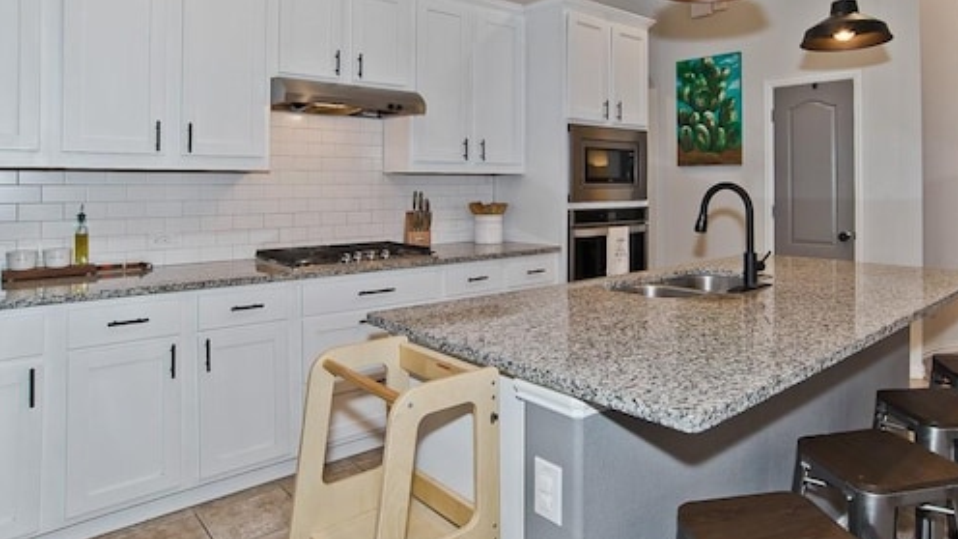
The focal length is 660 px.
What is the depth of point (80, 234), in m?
2.896
